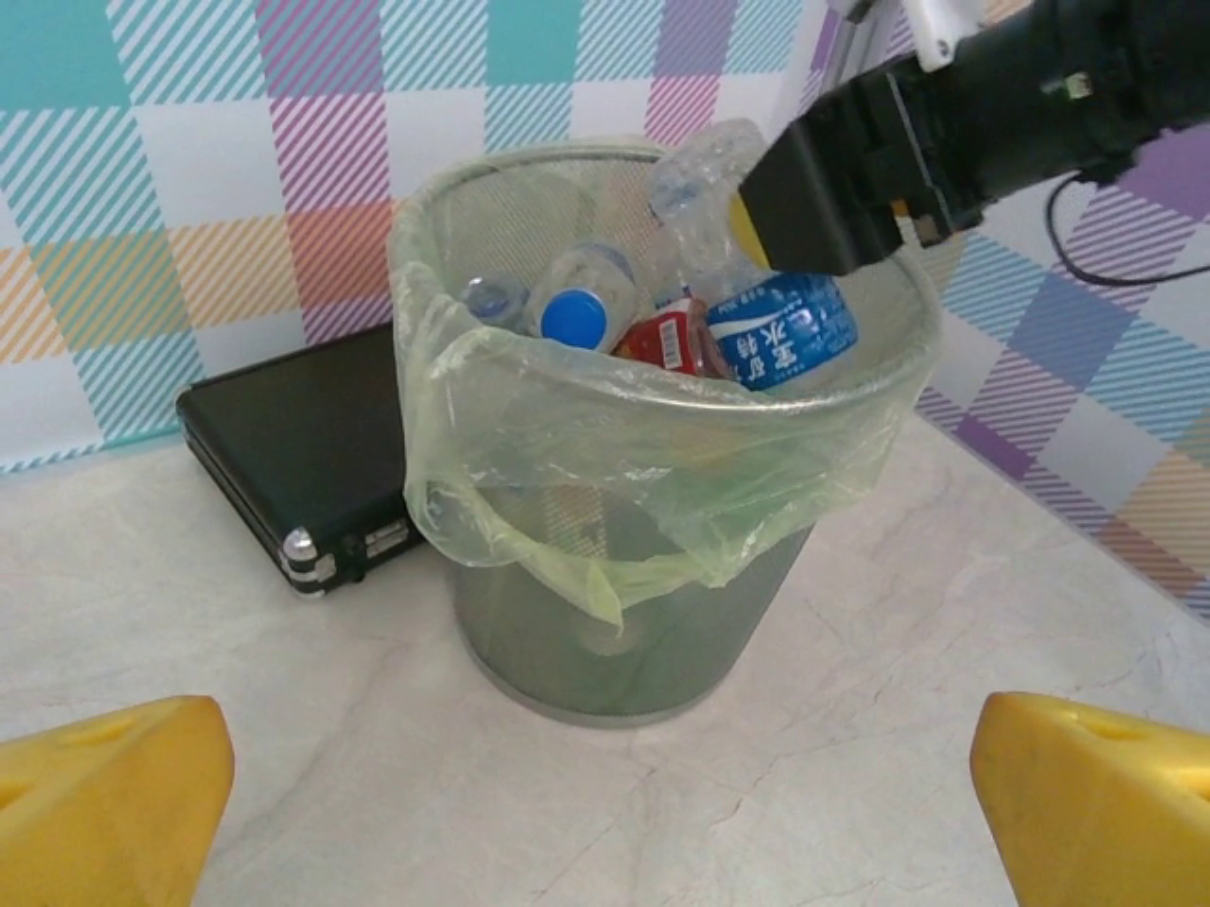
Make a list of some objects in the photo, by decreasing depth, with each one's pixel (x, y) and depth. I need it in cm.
black case: [307, 444]; 53.7 cm
red can: [679, 339]; 38.7 cm
mesh trash can: [617, 533]; 31.5 cm

